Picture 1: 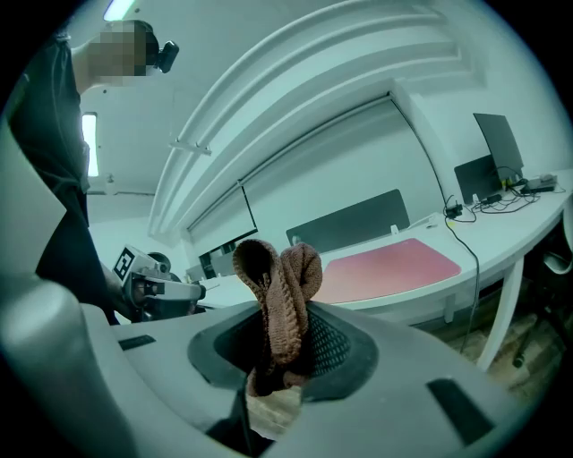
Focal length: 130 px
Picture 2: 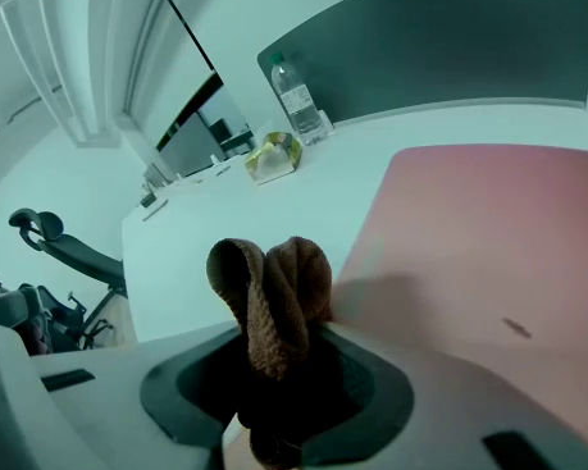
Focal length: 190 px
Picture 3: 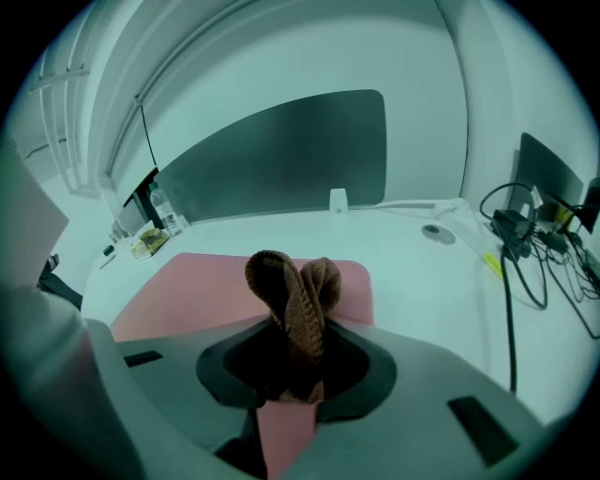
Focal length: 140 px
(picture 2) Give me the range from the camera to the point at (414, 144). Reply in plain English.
The camera is separated from the point at (414, 144) by 24.7cm.
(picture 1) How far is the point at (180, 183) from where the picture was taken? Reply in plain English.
As far as I can tell, the point at (180, 183) is 136.7cm from the camera.
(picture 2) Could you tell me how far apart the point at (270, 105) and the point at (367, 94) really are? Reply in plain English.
A string stretched from the point at (270, 105) to the point at (367, 94) would measure 57.9cm.
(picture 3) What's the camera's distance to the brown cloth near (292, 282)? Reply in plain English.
Looking through the camera, the brown cloth near (292, 282) is about 8.3cm away.
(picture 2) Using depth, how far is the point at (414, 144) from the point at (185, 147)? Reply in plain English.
In the real scene, the point at (414, 144) and the point at (185, 147) are separated by 104.3cm, point to point.
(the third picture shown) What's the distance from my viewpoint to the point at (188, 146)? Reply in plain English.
The point at (188, 146) is at a depth of 31.9cm.
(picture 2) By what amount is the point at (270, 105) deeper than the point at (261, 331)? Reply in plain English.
The point at (270, 105) is farther from the camera than the point at (261, 331) by 69.5cm.
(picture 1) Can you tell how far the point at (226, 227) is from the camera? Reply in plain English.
Along the camera's viewing axis, the point at (226, 227) is 178.5cm out.
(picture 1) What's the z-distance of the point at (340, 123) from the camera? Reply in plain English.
From the lens, the point at (340, 123) is about 96.5cm away.
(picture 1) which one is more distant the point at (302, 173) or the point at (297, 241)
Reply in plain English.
Between the point at (302, 173) and the point at (297, 241), the more distant from the lens is the point at (302, 173).
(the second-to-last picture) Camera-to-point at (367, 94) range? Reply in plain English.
Along the camera's viewing axis, the point at (367, 94) is 34.2cm out.
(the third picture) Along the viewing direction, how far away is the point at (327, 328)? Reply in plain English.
The image puts the point at (327, 328) at a depth of 8.2cm.
